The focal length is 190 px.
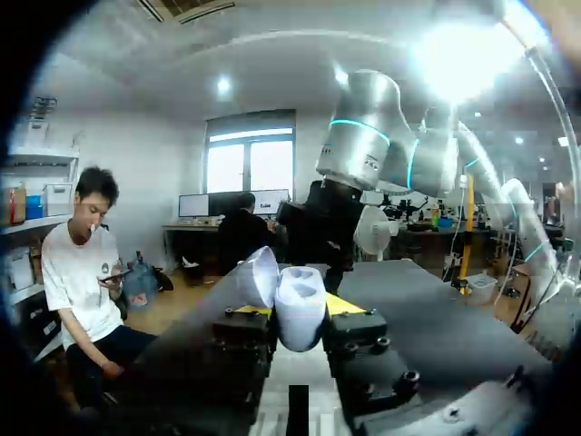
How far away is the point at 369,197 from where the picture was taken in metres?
2.71

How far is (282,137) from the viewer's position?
289.7 centimetres

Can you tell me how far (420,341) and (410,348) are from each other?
0.095 ft

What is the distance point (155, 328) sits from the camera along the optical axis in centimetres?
106.5

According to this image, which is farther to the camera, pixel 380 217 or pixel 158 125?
pixel 158 125

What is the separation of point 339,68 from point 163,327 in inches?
128.14

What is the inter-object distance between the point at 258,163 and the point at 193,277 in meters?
1.98

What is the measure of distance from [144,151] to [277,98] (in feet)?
6.67

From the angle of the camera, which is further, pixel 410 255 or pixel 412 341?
pixel 410 255

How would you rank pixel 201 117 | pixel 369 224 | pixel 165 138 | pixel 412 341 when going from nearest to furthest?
pixel 412 341
pixel 369 224
pixel 165 138
pixel 201 117

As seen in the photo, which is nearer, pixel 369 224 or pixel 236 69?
pixel 369 224

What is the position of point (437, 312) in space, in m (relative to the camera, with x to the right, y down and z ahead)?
(0.300, 0.195, 0.301)

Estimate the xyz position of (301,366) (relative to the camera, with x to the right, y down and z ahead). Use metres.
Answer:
(0.004, 0.202, 0.212)

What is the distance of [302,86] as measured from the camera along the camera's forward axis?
7.032ft

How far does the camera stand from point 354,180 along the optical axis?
0.24 metres

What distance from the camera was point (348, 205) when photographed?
25.3 centimetres

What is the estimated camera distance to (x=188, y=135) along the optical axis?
2.65 m

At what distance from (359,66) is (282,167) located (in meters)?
1.92

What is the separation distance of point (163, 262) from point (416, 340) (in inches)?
116.98

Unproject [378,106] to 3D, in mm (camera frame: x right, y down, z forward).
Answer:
(110, -161, 215)

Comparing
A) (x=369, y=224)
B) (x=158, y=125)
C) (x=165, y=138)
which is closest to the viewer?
(x=369, y=224)

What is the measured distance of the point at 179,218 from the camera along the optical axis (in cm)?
258.4

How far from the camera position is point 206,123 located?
9.548 ft
